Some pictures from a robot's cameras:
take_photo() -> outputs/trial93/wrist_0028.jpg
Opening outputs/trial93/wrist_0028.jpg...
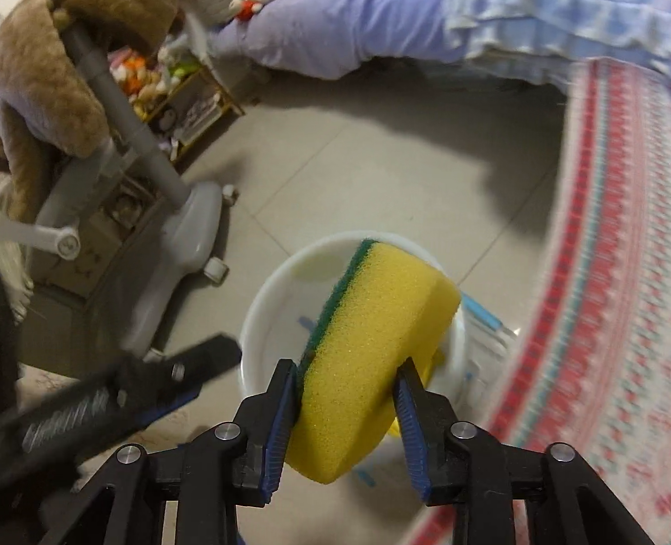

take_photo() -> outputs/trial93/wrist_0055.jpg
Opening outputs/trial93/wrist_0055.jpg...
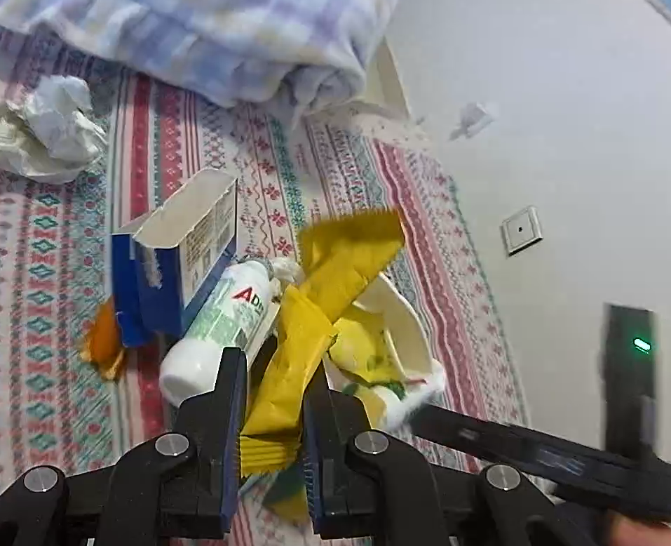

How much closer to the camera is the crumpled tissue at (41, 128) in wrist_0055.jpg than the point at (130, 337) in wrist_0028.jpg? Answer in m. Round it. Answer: 0.50 m
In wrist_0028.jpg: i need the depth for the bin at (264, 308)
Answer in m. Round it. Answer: 0.29 m
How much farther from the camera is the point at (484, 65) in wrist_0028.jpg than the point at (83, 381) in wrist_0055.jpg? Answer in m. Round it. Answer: 0.10 m
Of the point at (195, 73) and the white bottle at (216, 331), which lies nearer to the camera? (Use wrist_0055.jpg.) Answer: The white bottle at (216, 331)
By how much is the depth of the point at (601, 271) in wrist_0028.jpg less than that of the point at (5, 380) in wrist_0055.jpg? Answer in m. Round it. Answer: 0.03 m
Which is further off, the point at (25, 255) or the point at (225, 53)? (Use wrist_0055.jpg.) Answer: The point at (225, 53)
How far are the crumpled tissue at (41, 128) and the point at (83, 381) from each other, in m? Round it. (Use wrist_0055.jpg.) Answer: 0.16 m
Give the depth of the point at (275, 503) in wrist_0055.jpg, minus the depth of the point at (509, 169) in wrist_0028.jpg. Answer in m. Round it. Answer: -0.33 m
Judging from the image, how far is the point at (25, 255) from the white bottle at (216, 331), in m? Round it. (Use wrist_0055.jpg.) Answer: 0.13 m
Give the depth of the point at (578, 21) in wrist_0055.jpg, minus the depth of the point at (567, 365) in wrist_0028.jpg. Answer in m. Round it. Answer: 0.75 m
